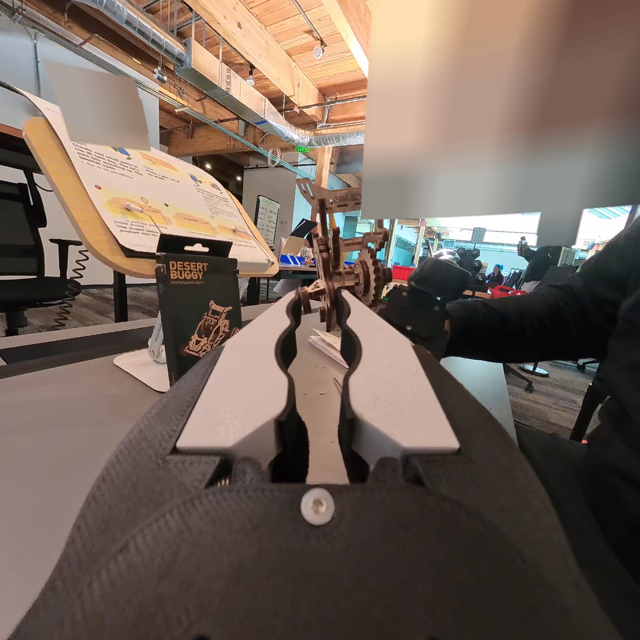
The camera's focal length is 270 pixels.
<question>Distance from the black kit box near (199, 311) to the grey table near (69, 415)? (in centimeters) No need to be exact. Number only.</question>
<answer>17</answer>
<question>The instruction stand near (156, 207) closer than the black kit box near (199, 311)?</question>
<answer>No</answer>
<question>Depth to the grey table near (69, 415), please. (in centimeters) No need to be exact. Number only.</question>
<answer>29</answer>
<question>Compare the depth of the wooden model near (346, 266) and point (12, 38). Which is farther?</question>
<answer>point (12, 38)</answer>
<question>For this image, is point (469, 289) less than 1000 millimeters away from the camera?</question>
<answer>No</answer>
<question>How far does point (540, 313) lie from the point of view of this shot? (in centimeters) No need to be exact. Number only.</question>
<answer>42</answer>
